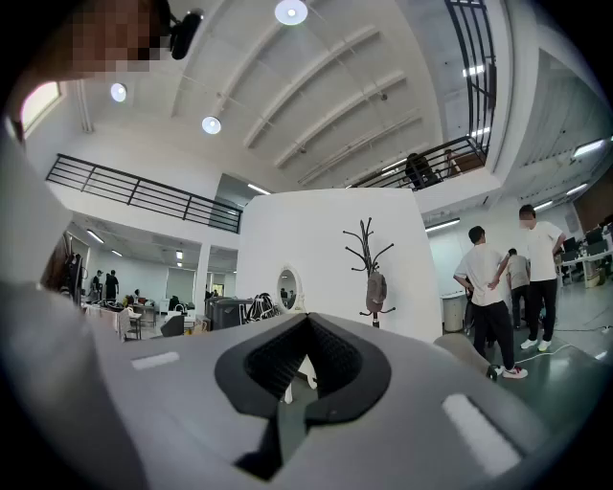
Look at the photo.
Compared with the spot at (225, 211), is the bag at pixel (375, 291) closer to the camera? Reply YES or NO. YES
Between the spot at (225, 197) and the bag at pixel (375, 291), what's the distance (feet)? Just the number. 22.2
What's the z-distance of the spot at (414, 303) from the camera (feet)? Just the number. 3.1
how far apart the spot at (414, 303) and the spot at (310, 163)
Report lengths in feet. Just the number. 20.8
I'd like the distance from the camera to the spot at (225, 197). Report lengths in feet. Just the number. 18.7
